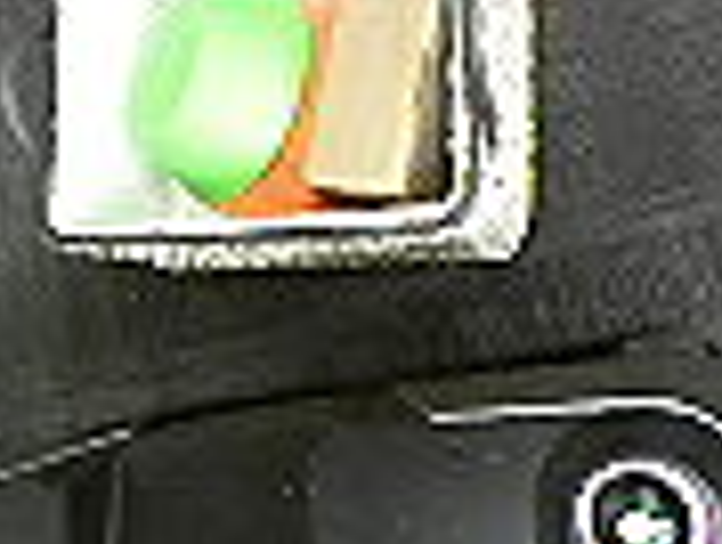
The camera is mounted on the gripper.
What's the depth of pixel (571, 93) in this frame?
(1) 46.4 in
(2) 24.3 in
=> 2
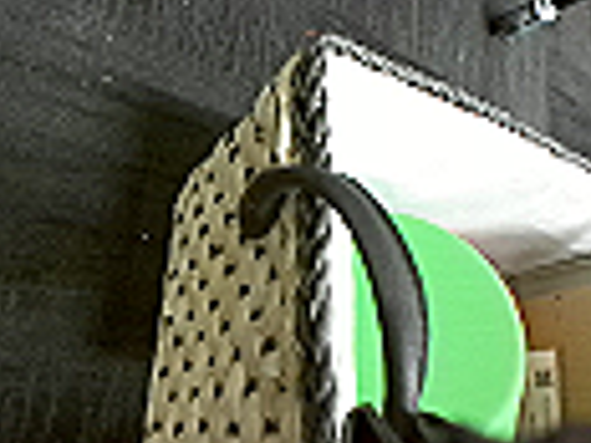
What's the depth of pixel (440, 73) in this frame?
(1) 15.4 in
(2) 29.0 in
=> 2
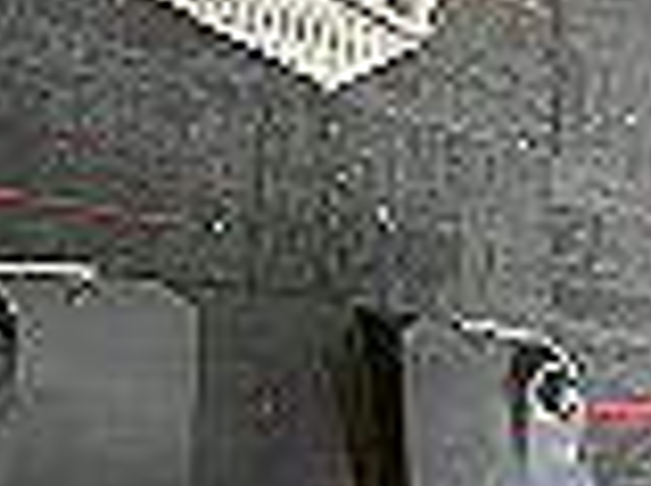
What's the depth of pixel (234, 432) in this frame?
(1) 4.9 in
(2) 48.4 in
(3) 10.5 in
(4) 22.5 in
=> 4
